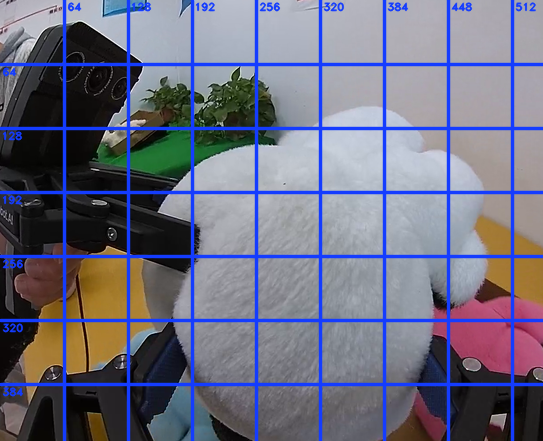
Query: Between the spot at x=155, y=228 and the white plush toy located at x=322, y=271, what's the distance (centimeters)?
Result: Around 6.1 centimeters.
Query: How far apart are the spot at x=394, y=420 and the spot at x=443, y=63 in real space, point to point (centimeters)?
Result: Around 90.4 centimeters.
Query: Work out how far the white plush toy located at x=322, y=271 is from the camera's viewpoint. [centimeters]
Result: Around 7.9 centimeters.
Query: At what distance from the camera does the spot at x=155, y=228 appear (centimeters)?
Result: Around 9.4 centimeters.
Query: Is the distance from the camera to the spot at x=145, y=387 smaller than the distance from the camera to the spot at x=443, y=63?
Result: Yes.
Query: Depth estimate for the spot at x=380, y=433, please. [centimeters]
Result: Around 8.1 centimeters.
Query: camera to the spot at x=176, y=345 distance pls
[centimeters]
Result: Around 8.8 centimeters.
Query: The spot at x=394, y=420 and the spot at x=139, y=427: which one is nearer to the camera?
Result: The spot at x=139, y=427.
